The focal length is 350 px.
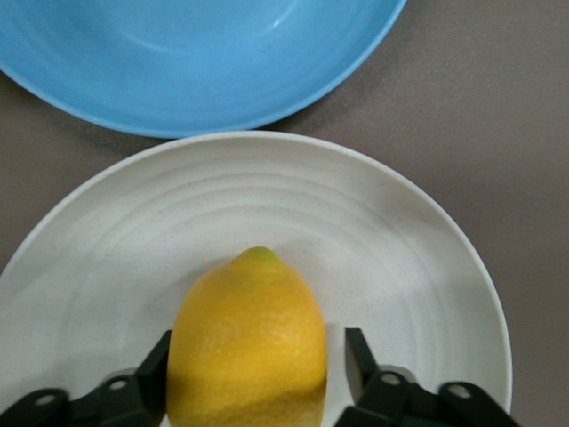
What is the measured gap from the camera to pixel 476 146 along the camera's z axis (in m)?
0.168

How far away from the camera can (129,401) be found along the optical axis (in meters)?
0.099

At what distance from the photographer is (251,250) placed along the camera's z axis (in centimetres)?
13.7

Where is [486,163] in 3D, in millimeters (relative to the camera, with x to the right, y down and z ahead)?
(99, -26, 169)

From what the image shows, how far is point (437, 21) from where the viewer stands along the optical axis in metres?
0.161

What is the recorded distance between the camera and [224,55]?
0.150m

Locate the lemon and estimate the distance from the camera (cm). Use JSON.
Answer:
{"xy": [249, 346], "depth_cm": 11.1}

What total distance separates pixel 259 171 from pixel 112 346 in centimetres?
10.5

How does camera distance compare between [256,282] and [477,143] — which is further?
[477,143]

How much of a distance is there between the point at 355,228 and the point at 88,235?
111mm

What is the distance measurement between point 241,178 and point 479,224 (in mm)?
121

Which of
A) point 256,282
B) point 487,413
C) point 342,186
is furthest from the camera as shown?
point 342,186

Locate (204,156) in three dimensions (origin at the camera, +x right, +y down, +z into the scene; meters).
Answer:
(-0.031, -0.023, 0.132)

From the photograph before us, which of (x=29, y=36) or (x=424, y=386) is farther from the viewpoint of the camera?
(x=424, y=386)

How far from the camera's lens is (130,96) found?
0.139 meters

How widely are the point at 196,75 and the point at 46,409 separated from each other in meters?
0.130

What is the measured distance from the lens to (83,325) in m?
0.149

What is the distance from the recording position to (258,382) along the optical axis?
10.9 centimetres
